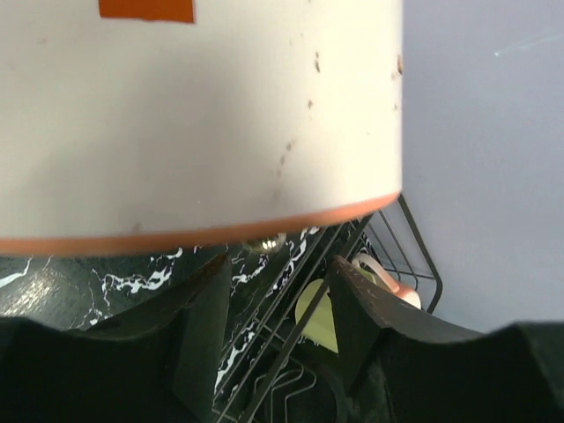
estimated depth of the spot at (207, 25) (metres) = 0.079
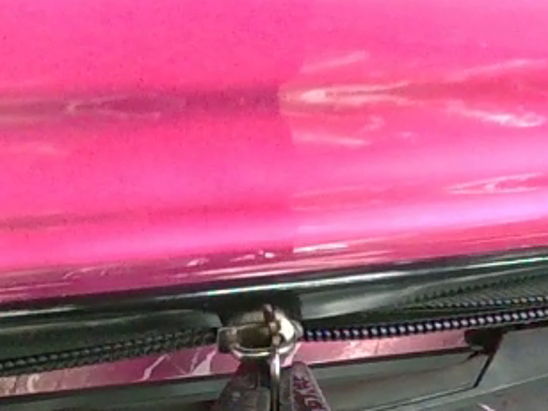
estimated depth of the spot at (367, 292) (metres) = 0.121
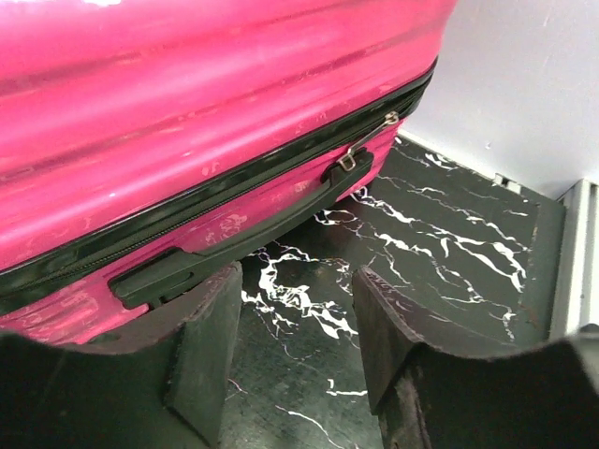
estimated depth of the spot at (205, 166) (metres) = 0.181
